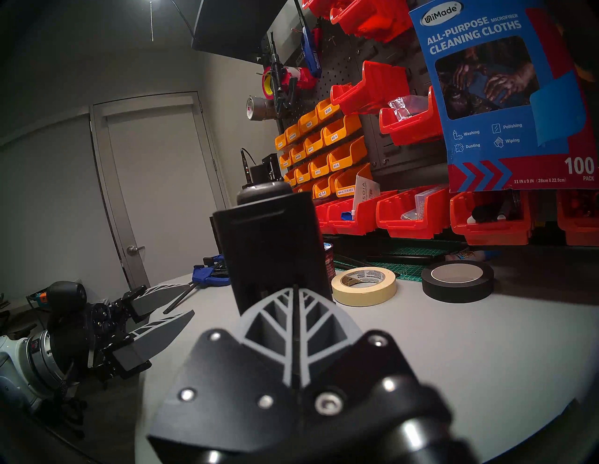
Ranking pixel x=297, y=139 and pixel x=463, y=201 by distance from the camera, which comes out farther?
Answer: Pixel x=297, y=139.
distance camera pixel x=209, y=285
Round it.
Answer: About 66 cm.
Tell me by how much pixel x=431, y=292 is farther from the camera than pixel x=220, y=372. Round it.
Answer: About 27 cm.
How much distance separates the camera from pixel x=104, y=109? Round it.
Answer: About 181 cm.
How far is it from pixel x=463, y=201 over to pixel x=297, y=139? Round it.
Answer: About 62 cm.
